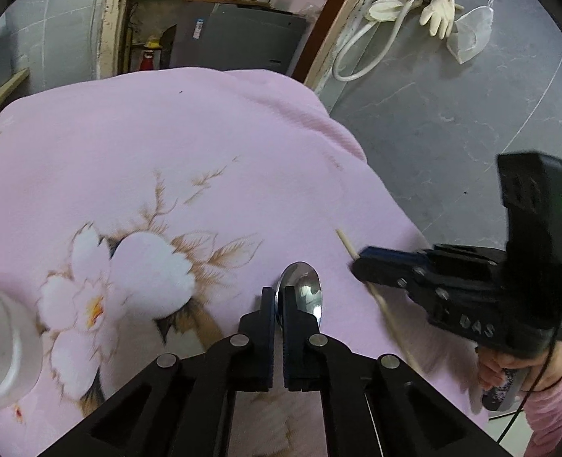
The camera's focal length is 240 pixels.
How far do you reckon pixel (212, 178) is from pixel (262, 38)? Use millimetres. -> 1026
Compute the norm of the vector from pixel (407, 209) to pixel (225, 60). Use millimetres. -> 948
Tell me the distance from the viewpoint to pixel (225, 60). Use millimetres. -> 811
How much distance separates the camera from pixel (375, 114)? Use millimetres. -> 710
What is the depth value of pixel (262, 38)? Use millimetres. -> 788
Of pixel (468, 315) and pixel (407, 209), which has the smaller depth? -> pixel (468, 315)
